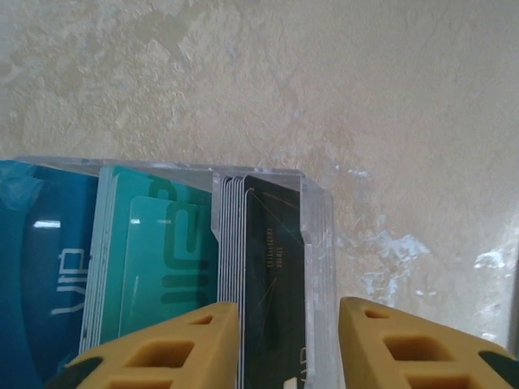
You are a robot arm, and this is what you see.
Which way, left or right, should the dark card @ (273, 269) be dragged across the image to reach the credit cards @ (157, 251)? left
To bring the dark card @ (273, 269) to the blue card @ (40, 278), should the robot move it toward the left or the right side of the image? left
